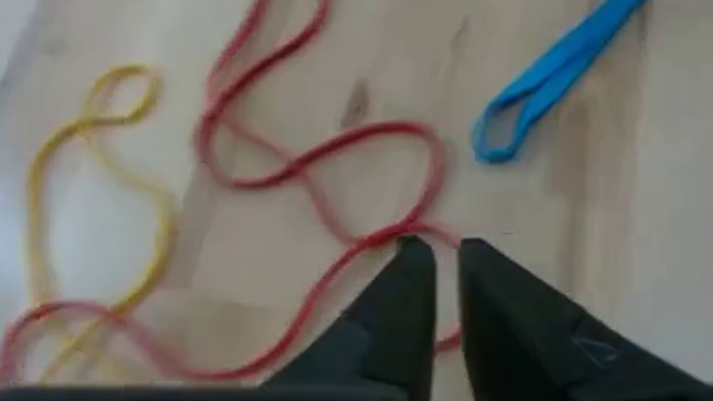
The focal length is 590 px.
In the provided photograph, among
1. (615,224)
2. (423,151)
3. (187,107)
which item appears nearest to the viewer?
(615,224)

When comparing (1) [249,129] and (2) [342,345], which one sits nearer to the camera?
(2) [342,345]

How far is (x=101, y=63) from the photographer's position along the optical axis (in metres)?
0.222

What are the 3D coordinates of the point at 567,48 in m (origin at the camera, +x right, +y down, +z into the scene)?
(0.064, -0.046, 0.172)

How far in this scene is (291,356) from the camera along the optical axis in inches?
6.50

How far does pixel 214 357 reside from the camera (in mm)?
170

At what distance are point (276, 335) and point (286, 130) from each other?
2.52 inches

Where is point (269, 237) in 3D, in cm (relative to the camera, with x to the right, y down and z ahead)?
(-2.5, 1.1, 17.9)

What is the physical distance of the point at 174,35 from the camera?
218 mm

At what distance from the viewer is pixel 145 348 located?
177 millimetres

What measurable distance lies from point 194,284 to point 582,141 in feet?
0.395

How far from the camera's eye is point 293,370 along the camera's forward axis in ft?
0.209

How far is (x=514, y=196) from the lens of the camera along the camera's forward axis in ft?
0.539

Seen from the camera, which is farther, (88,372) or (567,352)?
(88,372)

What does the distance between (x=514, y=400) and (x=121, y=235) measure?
153mm

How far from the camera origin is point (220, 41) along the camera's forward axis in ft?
0.695

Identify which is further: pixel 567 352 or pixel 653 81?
pixel 653 81

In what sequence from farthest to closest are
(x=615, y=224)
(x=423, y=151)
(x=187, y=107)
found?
(x=187, y=107)
(x=423, y=151)
(x=615, y=224)

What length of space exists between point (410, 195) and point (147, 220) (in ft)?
0.277

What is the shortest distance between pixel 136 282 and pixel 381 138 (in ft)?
0.283

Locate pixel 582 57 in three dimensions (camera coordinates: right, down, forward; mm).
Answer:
(68, -43, 171)

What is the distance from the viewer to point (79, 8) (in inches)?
9.30

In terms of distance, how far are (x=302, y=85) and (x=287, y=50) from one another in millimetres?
15
